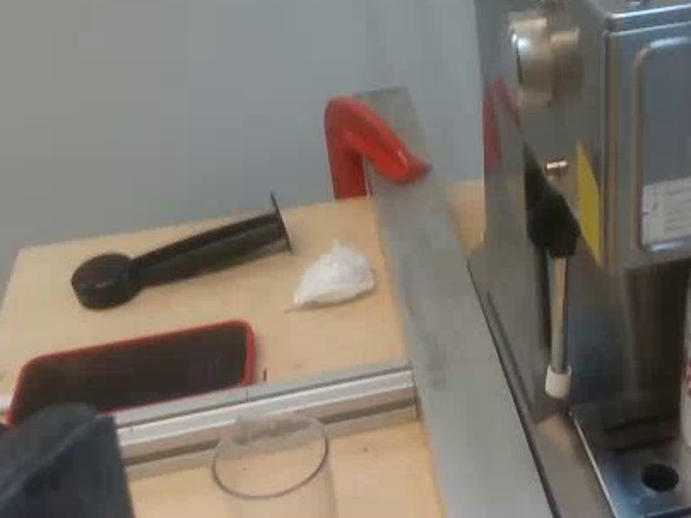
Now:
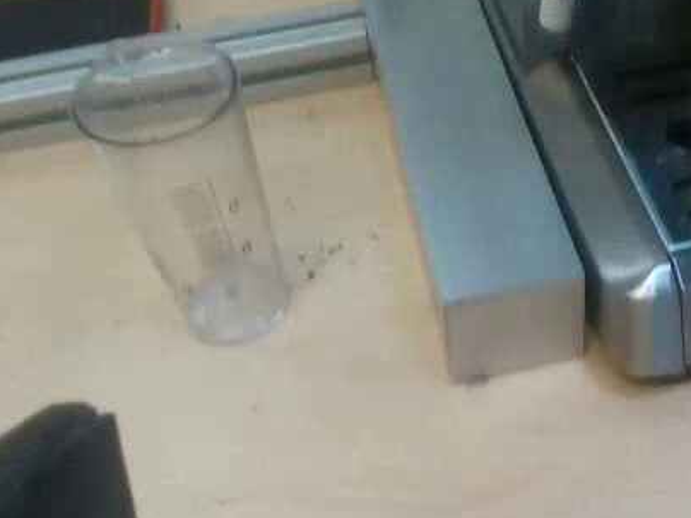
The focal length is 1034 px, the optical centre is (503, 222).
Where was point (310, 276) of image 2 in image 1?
out of view
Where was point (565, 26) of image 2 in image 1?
[564, 393]
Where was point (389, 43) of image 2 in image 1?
[432, 397]
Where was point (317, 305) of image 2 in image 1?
out of view
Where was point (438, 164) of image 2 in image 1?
[469, 500]
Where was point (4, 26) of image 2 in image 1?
[131, 374]
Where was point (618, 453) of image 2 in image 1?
out of view
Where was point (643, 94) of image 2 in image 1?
[625, 445]
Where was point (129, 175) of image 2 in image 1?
out of view
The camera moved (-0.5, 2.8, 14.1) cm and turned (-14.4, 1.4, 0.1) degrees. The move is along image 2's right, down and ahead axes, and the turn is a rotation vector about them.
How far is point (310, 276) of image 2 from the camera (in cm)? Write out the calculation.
In image 1: out of view, so can't triangulate
Depth by eye ≈ 41.8 cm
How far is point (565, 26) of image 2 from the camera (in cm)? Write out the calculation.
In image 1: (564, 393)
Lens distortion: small
With the camera's turn undone = (564, 393) rotated by (14.4, -1.4, -0.1) degrees = (538, 131)
Parallax in y = 131 − 26 = 105 px
Pixels from centre = 131 − 222 = -91 px
Depth = (focal length × move down − pixels from centre × move ahead) ÷ parallax = (1034 × 2.8 − (-91) × 14.1) ÷ 105 = (2895.2 − (-1283.1)) ÷ 105 = 4178.3 ÷ 105 = 39.8 cm
